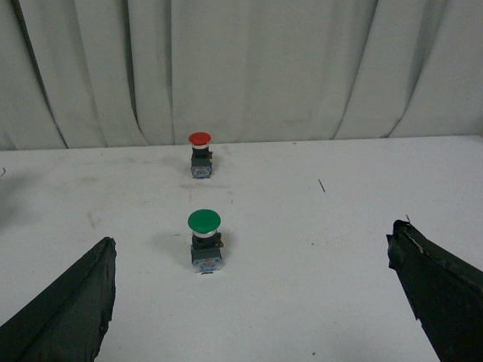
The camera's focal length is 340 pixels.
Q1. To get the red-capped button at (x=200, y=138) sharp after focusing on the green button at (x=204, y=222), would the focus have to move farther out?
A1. yes

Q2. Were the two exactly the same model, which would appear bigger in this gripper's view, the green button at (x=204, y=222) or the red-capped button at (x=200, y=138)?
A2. the green button

